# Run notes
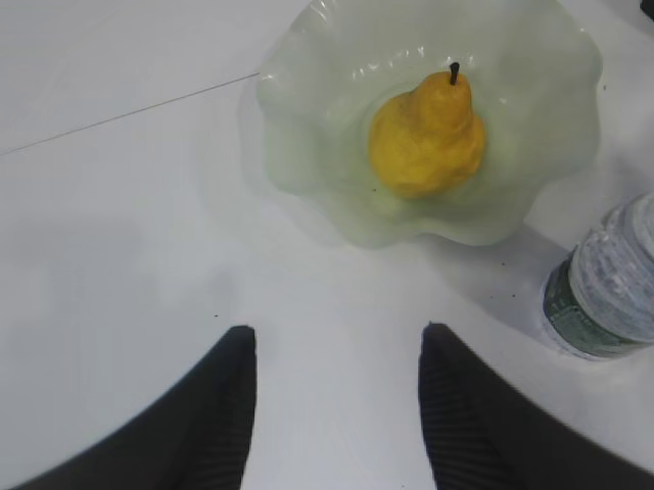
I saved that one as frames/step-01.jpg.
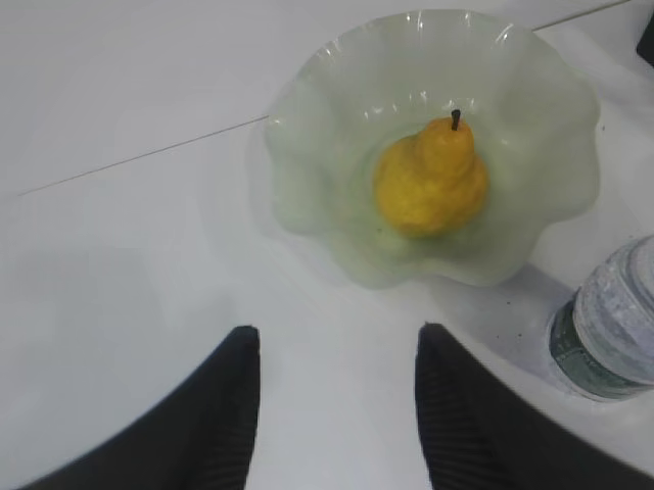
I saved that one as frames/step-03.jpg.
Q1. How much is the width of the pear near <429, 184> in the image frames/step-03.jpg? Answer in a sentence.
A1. The breadth of the pear near <429, 184> in the image frames/step-03.jpg is about 7.3cm.

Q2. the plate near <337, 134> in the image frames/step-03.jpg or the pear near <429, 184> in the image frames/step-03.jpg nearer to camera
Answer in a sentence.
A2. Comparing the plate near <337, 134> in the image frames/step-03.jpg with the pear near <429, 184> in the image frames/step-03.jpg, the nearer to the camera is the pear.

